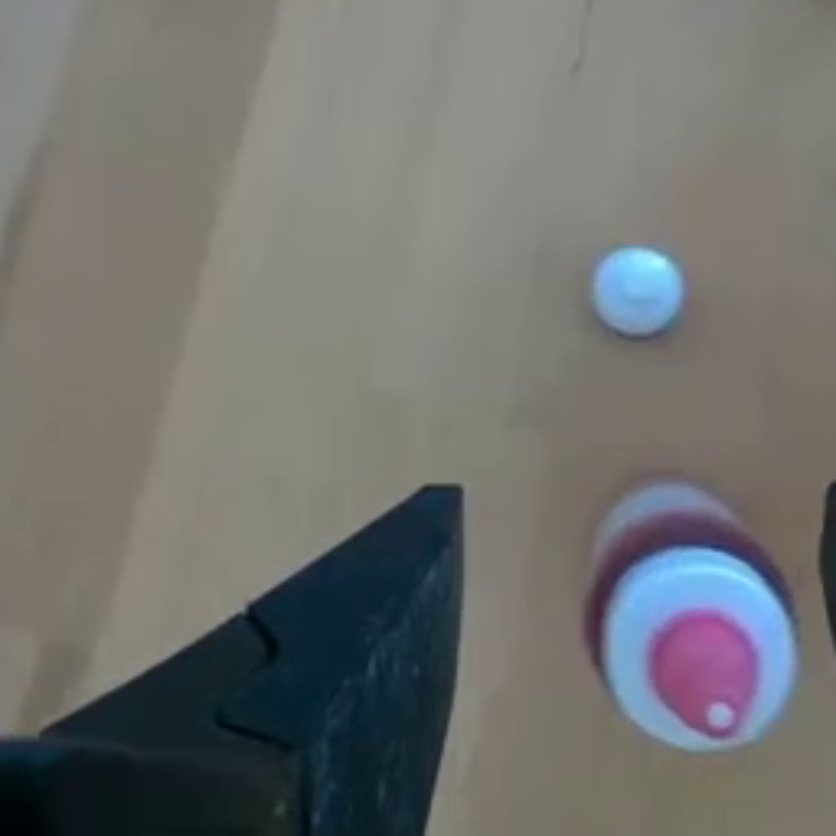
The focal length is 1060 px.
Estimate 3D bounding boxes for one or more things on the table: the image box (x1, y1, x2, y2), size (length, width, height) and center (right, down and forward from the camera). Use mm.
1. small white cap: [591, 248, 686, 336], [18, 18, 36], [47, -27, 226] mm

